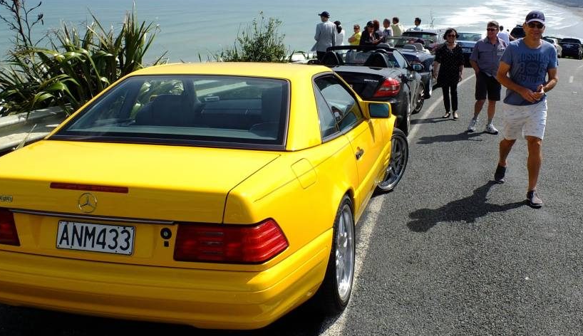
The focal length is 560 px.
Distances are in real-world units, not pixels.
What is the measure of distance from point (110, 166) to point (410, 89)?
328 inches

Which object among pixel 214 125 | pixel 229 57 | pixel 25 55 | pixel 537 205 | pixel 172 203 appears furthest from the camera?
pixel 229 57

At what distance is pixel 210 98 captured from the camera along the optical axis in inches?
157

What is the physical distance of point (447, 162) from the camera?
7.43 metres

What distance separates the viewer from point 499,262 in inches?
168

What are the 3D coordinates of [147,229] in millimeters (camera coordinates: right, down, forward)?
(-634, 270, 2489)

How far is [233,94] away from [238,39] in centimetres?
1091

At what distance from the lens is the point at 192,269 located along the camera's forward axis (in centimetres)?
248

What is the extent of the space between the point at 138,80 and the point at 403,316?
230 centimetres

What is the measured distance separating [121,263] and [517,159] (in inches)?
255

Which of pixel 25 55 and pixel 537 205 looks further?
pixel 25 55

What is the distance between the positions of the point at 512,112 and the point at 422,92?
7111 mm

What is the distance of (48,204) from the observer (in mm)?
2521

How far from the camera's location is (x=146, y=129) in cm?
325

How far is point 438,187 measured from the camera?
20.5ft

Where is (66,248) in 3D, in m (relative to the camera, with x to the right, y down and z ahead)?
(-1.00, 0.36, 2.54)

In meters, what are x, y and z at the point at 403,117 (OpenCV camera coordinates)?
(1.78, -0.81, 8.84)

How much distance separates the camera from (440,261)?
4259 mm

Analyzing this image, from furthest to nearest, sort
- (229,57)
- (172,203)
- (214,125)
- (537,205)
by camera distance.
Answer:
(229,57) → (537,205) → (214,125) → (172,203)

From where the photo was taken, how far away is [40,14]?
7272 millimetres

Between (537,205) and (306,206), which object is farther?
(537,205)

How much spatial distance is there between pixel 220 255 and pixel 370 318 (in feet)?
4.37
